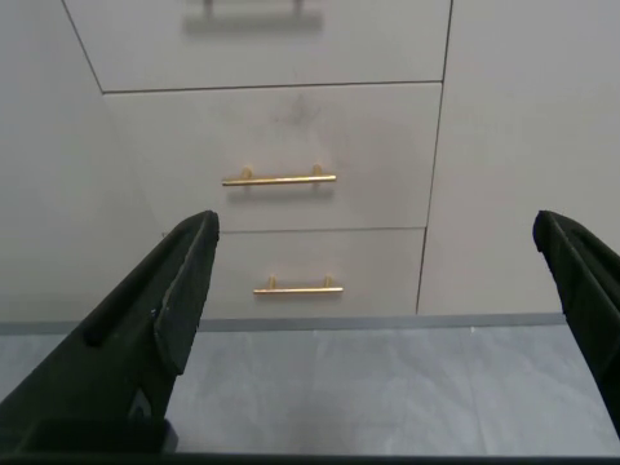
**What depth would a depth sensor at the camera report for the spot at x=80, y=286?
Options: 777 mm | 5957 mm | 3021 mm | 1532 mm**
777 mm

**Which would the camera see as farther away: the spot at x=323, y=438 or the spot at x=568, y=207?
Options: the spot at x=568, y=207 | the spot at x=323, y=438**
the spot at x=323, y=438

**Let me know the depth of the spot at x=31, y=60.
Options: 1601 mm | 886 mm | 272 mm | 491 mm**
491 mm

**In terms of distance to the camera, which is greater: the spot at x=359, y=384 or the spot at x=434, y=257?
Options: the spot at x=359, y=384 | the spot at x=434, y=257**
the spot at x=359, y=384

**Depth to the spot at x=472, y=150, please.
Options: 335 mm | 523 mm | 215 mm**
523 mm

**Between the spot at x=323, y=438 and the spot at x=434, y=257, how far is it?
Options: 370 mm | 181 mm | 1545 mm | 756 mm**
370 mm

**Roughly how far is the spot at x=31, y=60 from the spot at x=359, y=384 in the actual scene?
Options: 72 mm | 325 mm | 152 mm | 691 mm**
691 mm

